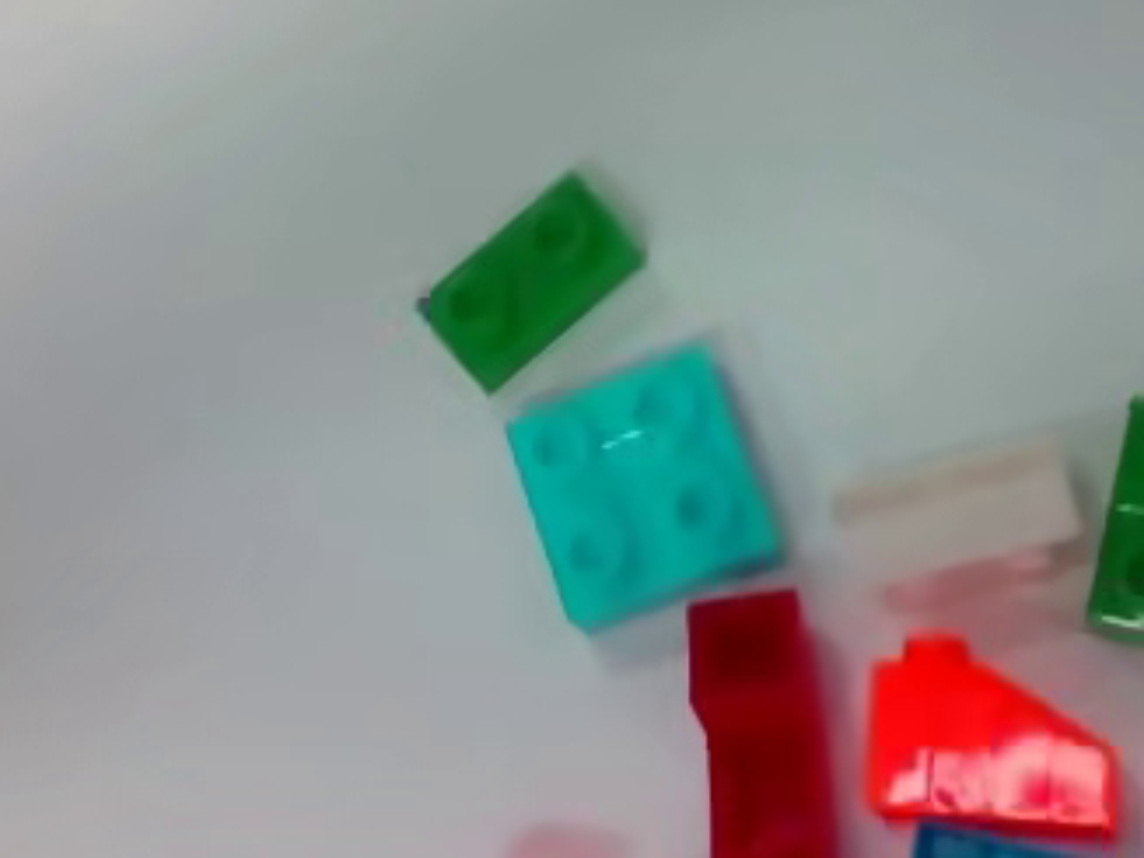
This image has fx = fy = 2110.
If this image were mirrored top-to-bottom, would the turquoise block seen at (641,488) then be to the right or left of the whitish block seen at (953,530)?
left
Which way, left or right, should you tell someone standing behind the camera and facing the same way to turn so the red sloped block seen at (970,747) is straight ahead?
right
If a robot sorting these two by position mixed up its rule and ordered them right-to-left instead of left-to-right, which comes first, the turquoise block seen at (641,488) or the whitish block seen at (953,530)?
the whitish block
